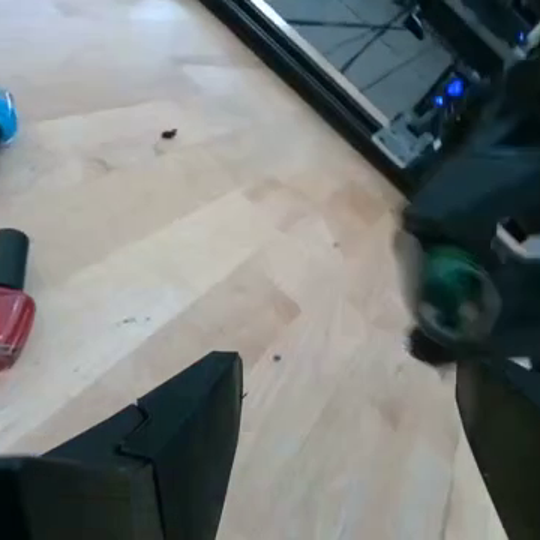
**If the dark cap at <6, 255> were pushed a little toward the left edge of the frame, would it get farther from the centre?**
yes

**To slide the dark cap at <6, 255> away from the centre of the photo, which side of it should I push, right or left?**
right

